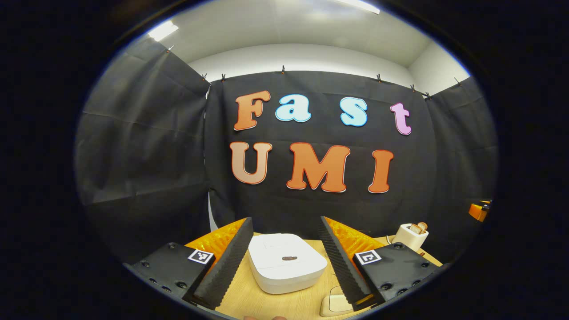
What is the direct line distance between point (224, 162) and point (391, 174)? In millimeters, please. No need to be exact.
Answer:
1178
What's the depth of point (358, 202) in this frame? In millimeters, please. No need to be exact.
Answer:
747
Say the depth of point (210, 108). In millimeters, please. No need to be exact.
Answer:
1001
